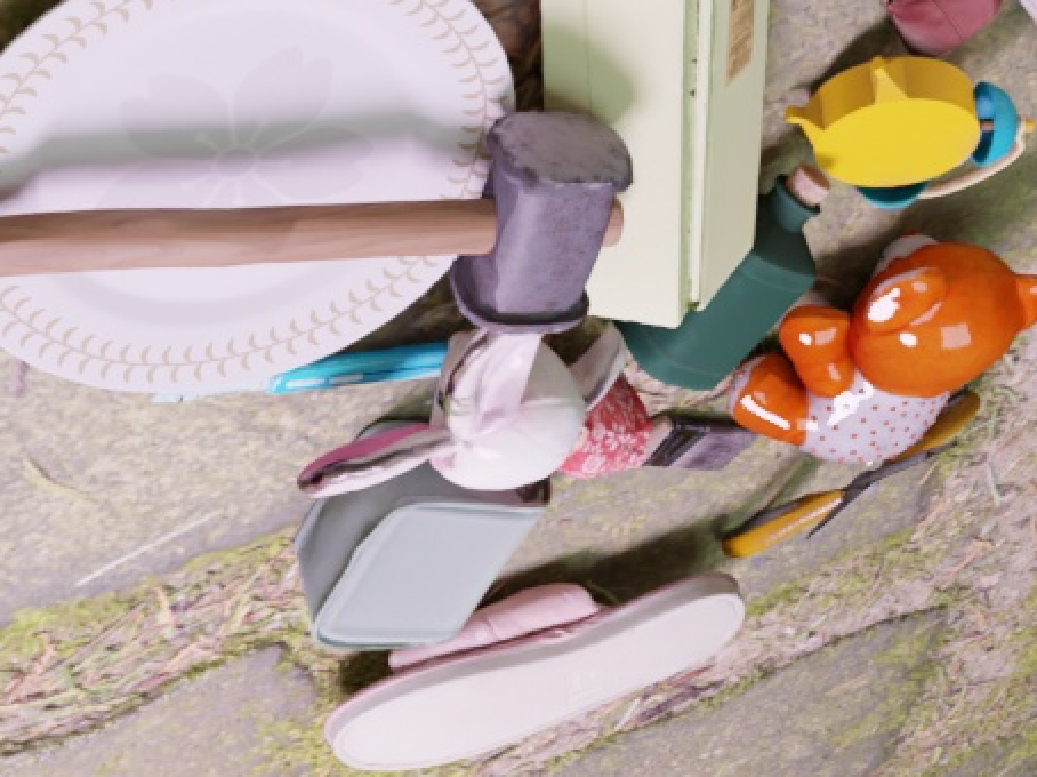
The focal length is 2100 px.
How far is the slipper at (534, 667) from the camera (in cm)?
129.6
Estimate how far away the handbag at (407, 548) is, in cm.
112.0
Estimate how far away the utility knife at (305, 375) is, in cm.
102.1
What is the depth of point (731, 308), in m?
1.054
